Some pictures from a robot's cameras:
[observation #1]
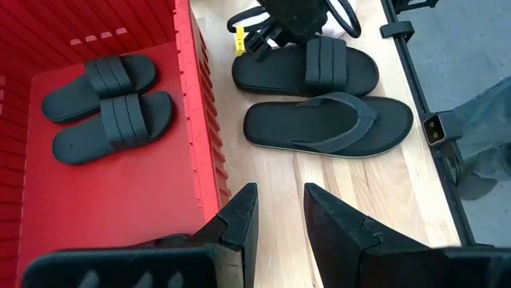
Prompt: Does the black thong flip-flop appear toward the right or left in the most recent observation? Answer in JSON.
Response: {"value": "right"}

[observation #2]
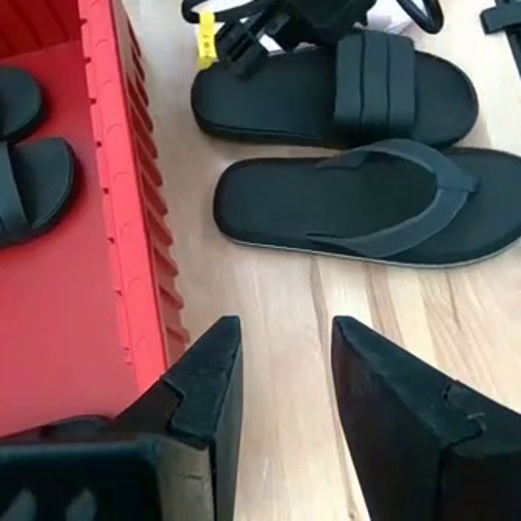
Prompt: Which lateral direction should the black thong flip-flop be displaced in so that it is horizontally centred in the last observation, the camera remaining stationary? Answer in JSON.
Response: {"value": "left"}

